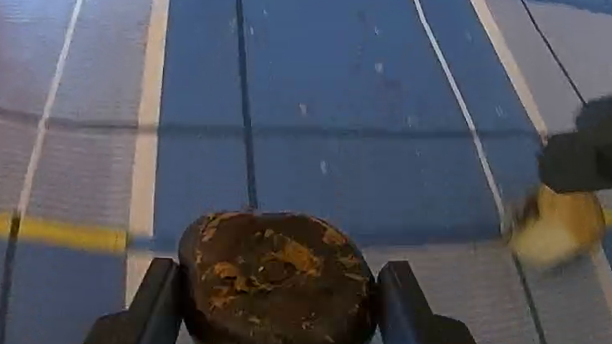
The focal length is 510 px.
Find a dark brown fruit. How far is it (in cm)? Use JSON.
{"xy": [279, 291], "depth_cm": 10.5}
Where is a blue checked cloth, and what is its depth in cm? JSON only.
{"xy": [150, 32], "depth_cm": 21.8}
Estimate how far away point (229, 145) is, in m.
0.186
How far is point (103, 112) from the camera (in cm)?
18.7
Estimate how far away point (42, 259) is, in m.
0.144
